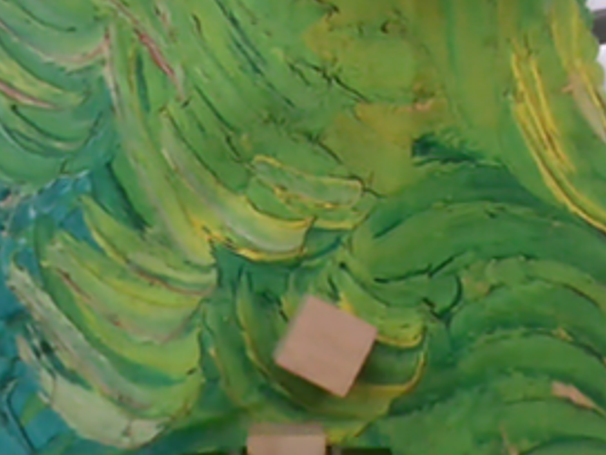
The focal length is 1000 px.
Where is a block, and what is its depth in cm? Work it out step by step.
Location: (328, 342)
Endpoints: (290, 328), (362, 364)
Span in pixels = sqrt((362 - 290)^2 + (364 - 328)^2) = 80 px
True span: about 2.0 cm
Depth = focal length * true span / span in pixels = 1000 * 2.0 / 80 = 25.0 cm
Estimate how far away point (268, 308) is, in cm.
27.4
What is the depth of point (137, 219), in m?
0.273
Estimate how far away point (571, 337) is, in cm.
28.2
